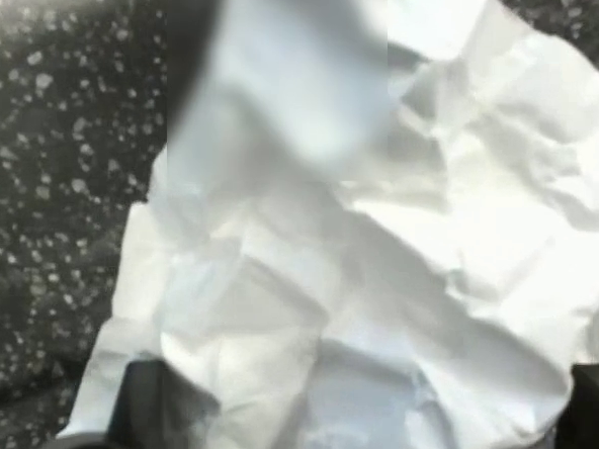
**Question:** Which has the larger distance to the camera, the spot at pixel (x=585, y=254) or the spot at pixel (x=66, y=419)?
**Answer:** The spot at pixel (x=66, y=419).

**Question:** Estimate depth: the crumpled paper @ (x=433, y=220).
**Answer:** 13.1 cm.

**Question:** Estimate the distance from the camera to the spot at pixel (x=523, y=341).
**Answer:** 12.9 cm.

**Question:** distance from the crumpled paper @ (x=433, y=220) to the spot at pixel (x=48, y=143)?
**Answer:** 8.1 cm.

